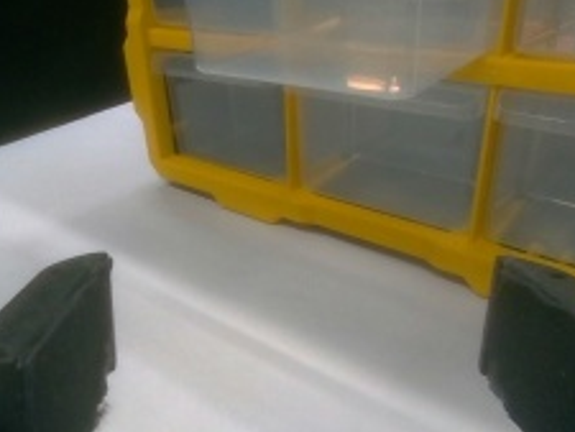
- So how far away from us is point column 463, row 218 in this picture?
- Roughly 30.8 cm.
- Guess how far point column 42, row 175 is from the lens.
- Somewhere near 47.6 cm.
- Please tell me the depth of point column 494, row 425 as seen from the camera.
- I'd estimate 22.6 cm.
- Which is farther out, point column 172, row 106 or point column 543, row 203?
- That would be point column 172, row 106.
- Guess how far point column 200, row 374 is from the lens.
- About 25.6 cm from the camera.
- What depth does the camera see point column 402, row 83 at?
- 20.8 cm, roughly.
